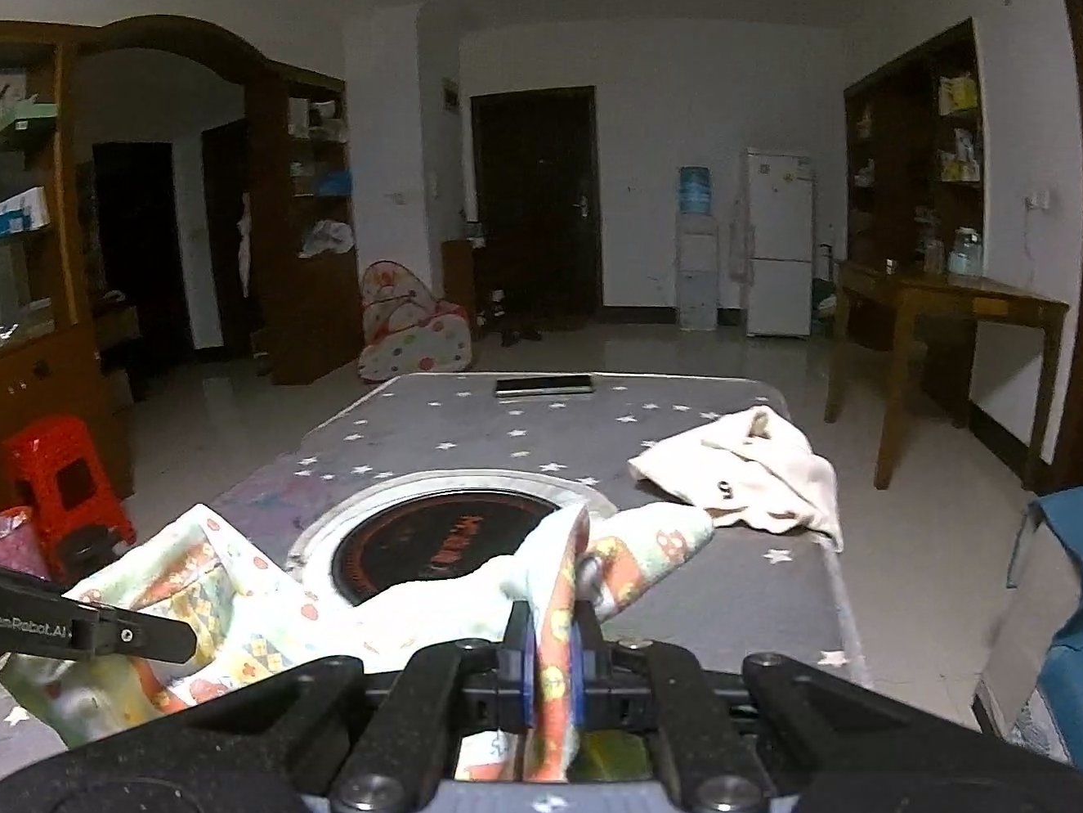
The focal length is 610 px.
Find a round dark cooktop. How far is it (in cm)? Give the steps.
Position in the image: (442, 535)
Opposite edges: (331, 565), (554, 505)
Size in the image = sqrt((554 - 331)^2 + (565 - 505)^2) = 231 px
Physical size ≈ 23.3 cm
Distance from the camera = focal length * physical size / size in the image = 610 * 23.3 / 231 = 61.5 cm
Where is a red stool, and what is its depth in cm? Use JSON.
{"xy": [51, 460], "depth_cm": 153.5}
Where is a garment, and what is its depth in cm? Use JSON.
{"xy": [746, 468], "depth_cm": 59.4}
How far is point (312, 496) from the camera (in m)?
0.67
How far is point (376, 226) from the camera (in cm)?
406.1
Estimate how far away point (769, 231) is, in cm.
406.9
